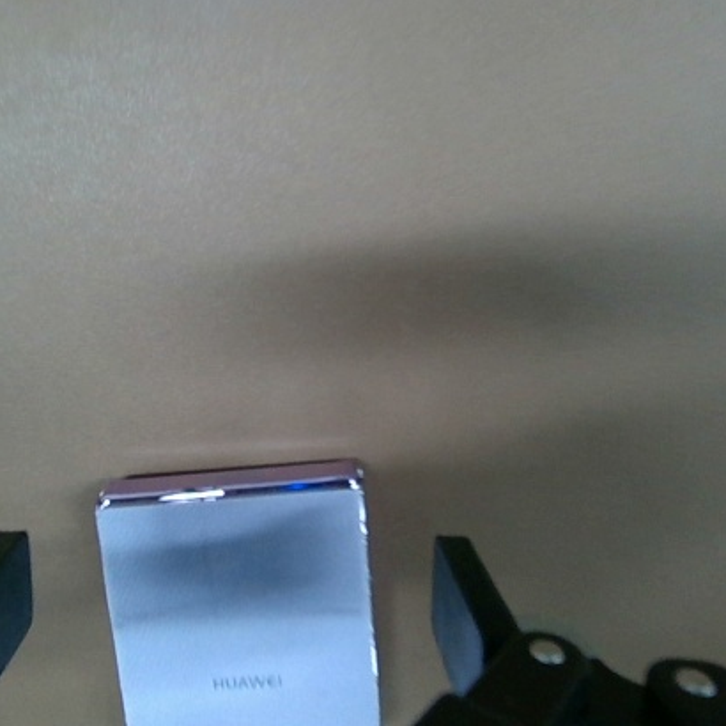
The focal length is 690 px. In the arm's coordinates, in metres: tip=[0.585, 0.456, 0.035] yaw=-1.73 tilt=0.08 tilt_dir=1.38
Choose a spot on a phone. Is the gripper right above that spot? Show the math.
Phone: at (243, 602)
Spot straight below the gripper: (249, 518)
Gap right in the image ~ -0.002 m
Gap up in the image ~ -0.026 m
Image right, in the arm's axes = (cos(yaw), sin(yaw)) = (cos(-1.73), sin(-1.73)) = (-0.159, -0.987)
Image up, in the arm's axes = (-sin(yaw), cos(yaw)) = (0.987, -0.159)
Move = gap right * image right + gap up * image up = -0.002 * (-0.159, -0.987) + (-0.026) * (0.987, -0.159) = (-0.025, 0.006) m
New position = tip + move = (0.585, 0.456) + (-0.025, 0.006) = (0.560, 0.462) m
Length of the move = sqrt((-0.025)**2 + 0.006**2) = 0.026 m
Lined up (within 0.02 m)? 0.026 >= 0.02, so no
